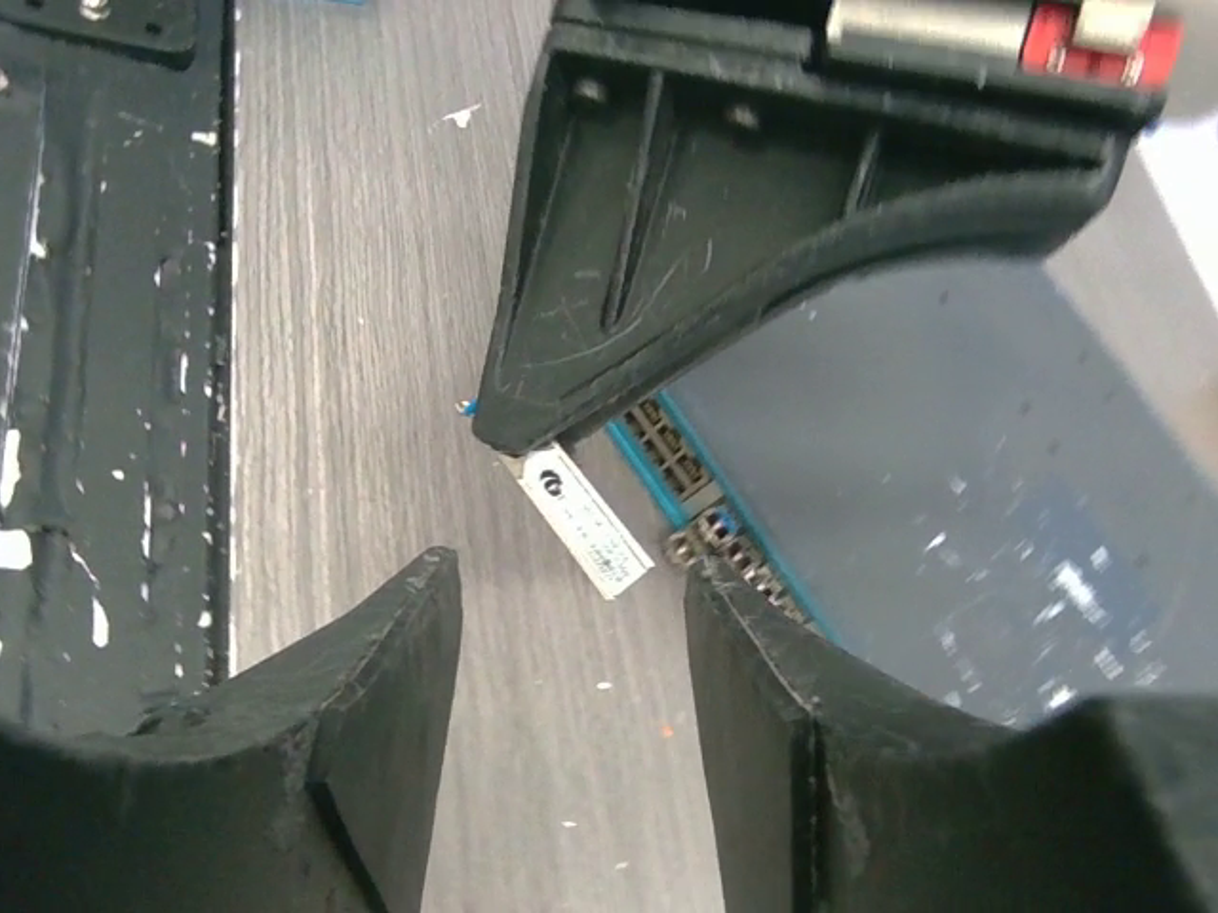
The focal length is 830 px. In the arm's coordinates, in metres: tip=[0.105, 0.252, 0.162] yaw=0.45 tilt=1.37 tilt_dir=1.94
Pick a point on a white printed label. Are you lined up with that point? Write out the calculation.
White printed label: pixel (583, 522)
Going straight down, the gripper lands at: (397, 714)
Offset right in the picture ≈ 0.010 m
Offset up in the picture ≈ 0.018 m
Picture right, in the arm's axes = (cos(yaw), sin(yaw)) = (cos(0.45), sin(0.45)) = (0.900, 0.435)
Picture up, in the arm's axes = (-sin(yaw), cos(yaw)) = (-0.435, 0.900)
Move = offset right * picture right + offset up * picture up = 0.010 * (0.900, 0.435) + 0.018 * (-0.435, 0.900) = (0.001, 0.021) m
Goal = tip + move = (0.105, 0.252) + (0.001, 0.021) = (0.106, 0.273) m
Length of the move = sqrt(0.001^2 + 0.021^2) = 0.021 m
Lined up (within 0.02 m)? 0.021 >= 0.02, so no
